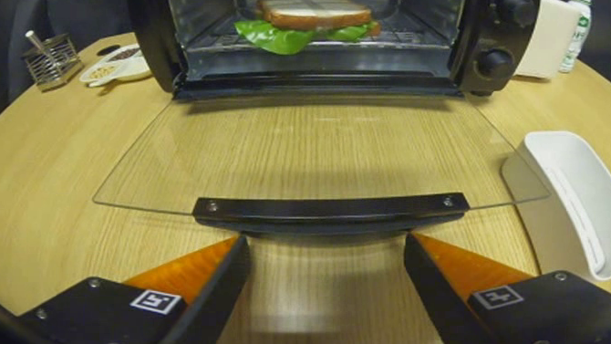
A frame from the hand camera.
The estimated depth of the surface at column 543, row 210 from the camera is 5.9 in.
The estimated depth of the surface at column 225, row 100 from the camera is 12.0 in.
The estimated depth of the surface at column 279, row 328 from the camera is 5.9 in.
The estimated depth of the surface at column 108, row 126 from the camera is 11.6 in.
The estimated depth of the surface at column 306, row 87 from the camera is 10.6 in.
